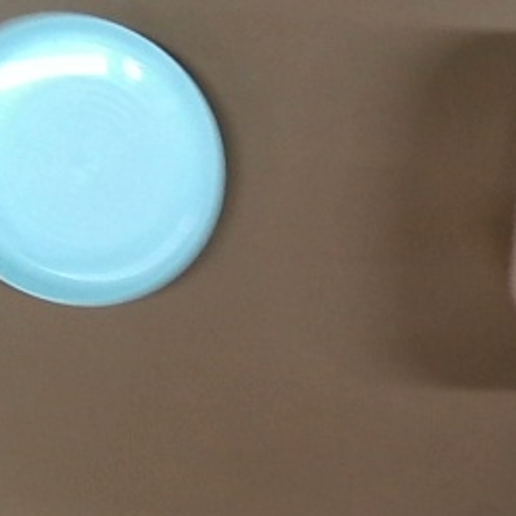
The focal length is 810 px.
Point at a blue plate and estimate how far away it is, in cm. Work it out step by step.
Location: (74, 155)
Edge pixels: (11, 285), (136, 34)
Apparent span = √((136 - 11)² + (285 - 34)²) = 280 px
Actual span ≈ 18.6 cm
Distance = focal length × actual span / apparent span = 810 × 18.6 / 280 = 53.8 cm
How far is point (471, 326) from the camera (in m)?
0.607
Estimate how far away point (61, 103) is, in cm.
52.5
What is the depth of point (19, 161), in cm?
53.1
